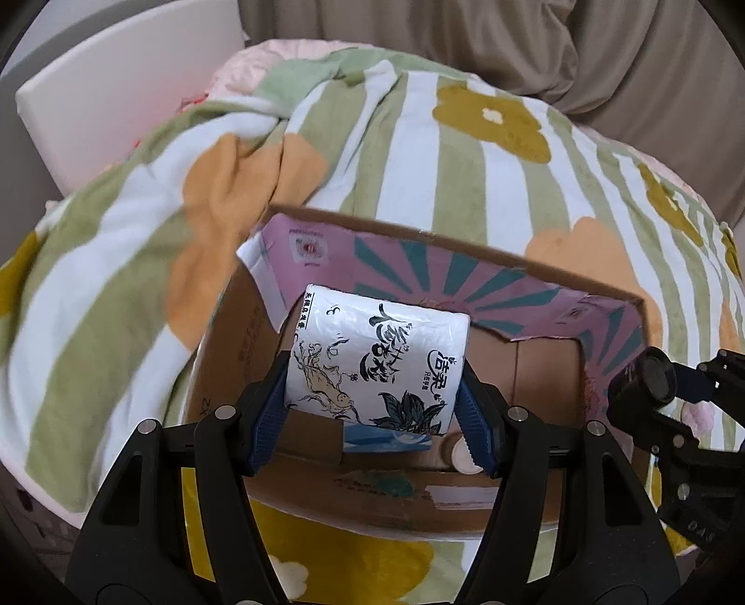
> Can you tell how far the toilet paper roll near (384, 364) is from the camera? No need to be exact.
4 in
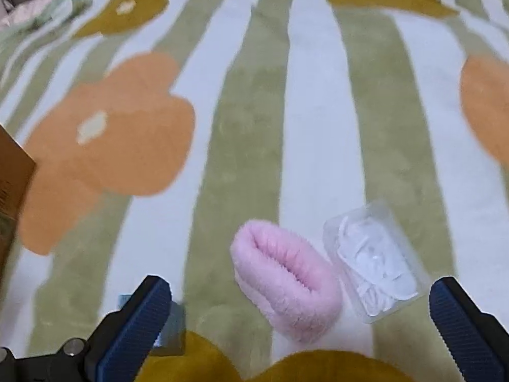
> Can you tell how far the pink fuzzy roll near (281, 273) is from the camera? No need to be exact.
7 in
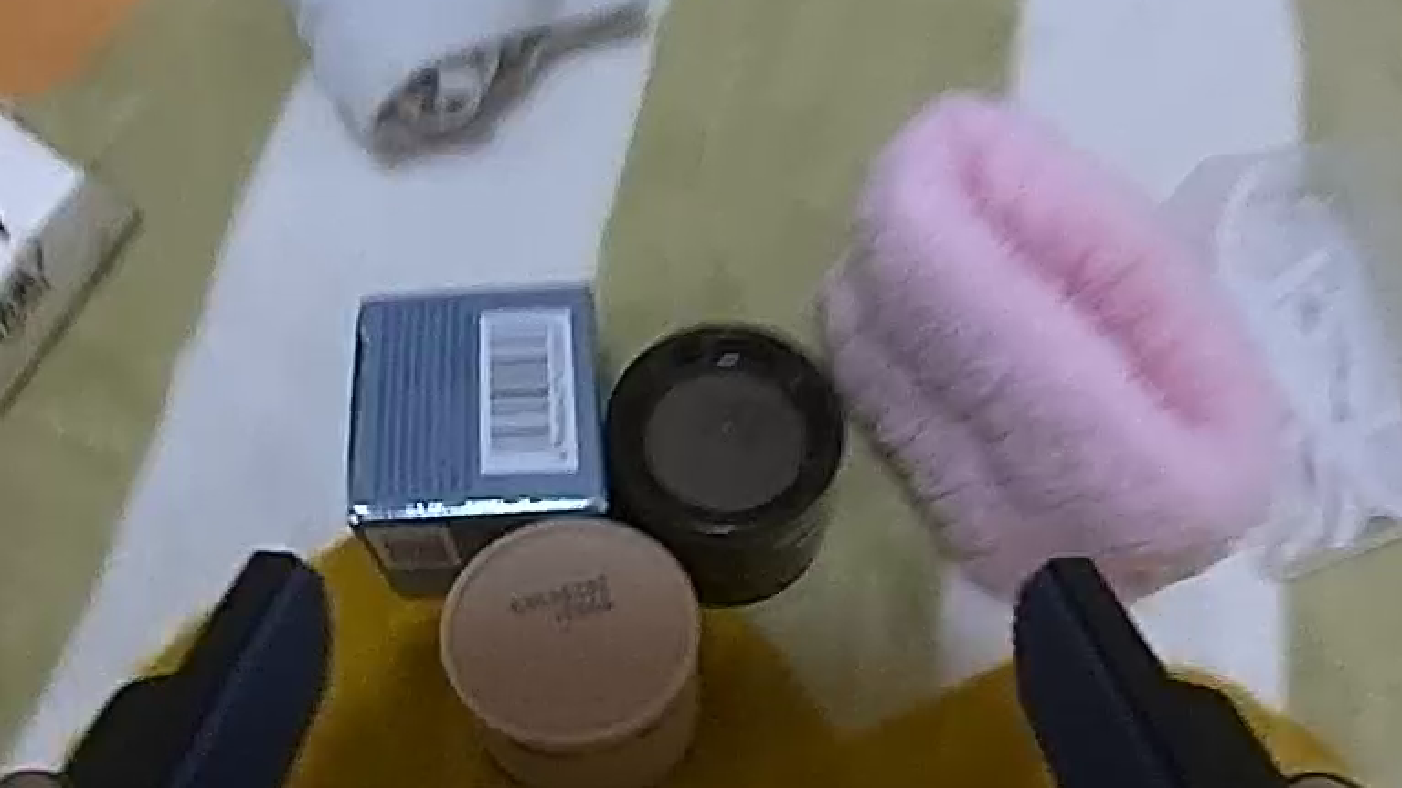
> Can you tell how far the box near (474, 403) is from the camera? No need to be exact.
6 in
